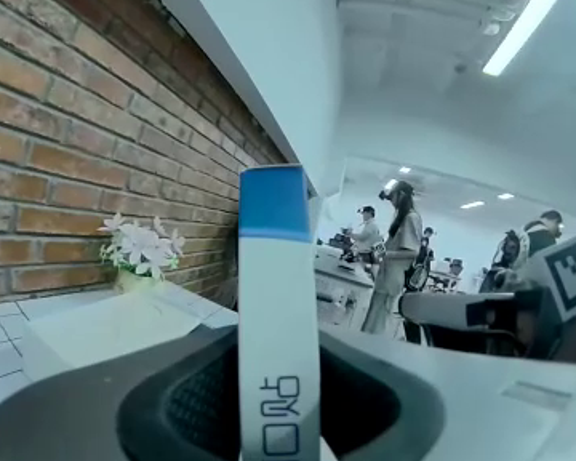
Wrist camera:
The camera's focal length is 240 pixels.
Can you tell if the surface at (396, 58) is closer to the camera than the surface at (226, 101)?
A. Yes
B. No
B
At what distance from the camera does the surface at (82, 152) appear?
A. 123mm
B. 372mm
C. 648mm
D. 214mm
B
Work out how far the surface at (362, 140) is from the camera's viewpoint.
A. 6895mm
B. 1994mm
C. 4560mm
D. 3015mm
D
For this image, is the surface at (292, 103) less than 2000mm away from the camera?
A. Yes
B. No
A
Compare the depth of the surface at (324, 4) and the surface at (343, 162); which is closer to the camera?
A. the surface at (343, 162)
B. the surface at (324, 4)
B
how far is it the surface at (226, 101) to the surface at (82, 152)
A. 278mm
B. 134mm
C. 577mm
C
